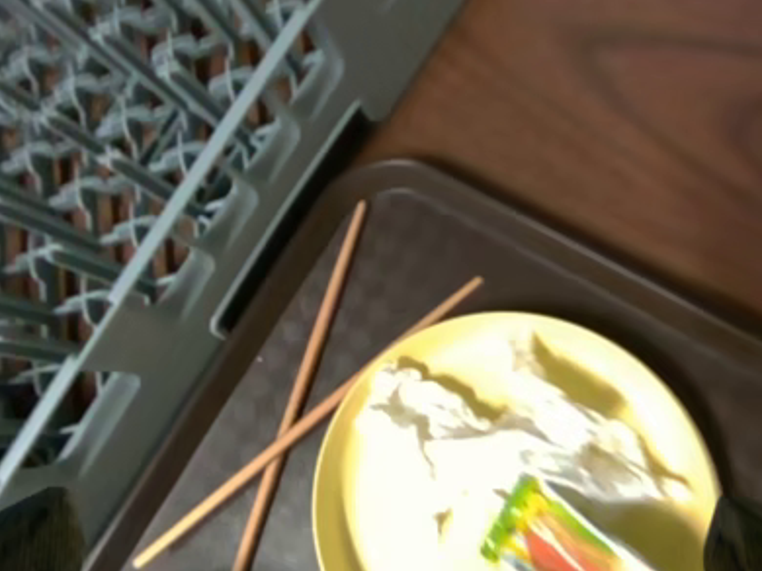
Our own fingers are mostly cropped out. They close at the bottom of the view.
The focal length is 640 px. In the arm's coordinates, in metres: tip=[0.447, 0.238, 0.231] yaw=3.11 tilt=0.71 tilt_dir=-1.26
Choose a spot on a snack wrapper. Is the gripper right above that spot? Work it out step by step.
Snack wrapper: pixel (544, 540)
Where the gripper would land: (512, 495)
Error right in the picture ≈ 0.014 m
Error up in the picture ≈ -0.021 m
Picture right, in the arm's axes = (cos(yaw), sin(yaw)) = (cos(3.11), sin(3.11)) = (-1.000, 0.032)
Picture up, in the arm's axes = (-sin(yaw), cos(yaw)) = (-0.032, -1.000)
Move = error right × picture right + error up × picture up = 0.014 × (-1.000, 0.032) + (-0.021) × (-0.032, -1.000) = (-0.013, 0.021) m
Target = tip + move = (0.447, 0.238) + (-0.013, 0.021) = (0.434, 0.259) m
Distance to move = √((-0.013)² + 0.021²) = 0.025 m
Lined up (within 0.02 m)? 0.025 ≥ 0.02, so no
